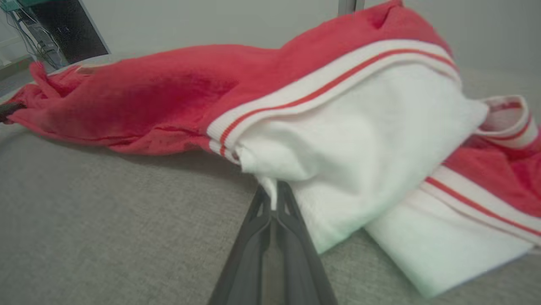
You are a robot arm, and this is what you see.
**Question:** Tell me the distance from the camera to the surface at 255,42. Give it in m.
**Answer:** Close to 0.618 metres.

**Question:** From the camera, how far is the surface at 167,239, in m?
**Answer:** That's 0.116 metres.

**Question:** So how far away from us is the surface at 186,292 in this picture, in m?
**Answer:** The camera is 0.097 metres from the surface at 186,292.

**Question:** How far into the scene is the surface at 230,176, counting from the camera, in m?
**Answer:** Estimated at 0.142 metres.

**Question:** What's the z-distance of the surface at 312,13 from the camera, in m?
**Answer:** 0.524 metres from the camera.

**Question:** Please give distance of the surface at 230,176 from the surface at 255,42. Give it in m.
**Answer:** About 0.610 metres, straight-line.

**Question:** How far away from the viewer does the surface at 83,215 sit, in m?
**Answer:** 0.136 metres or so.

**Question:** How far does the surface at 184,10 sit from the surface at 312,13, in m?
**Answer:** Just about 0.418 metres.

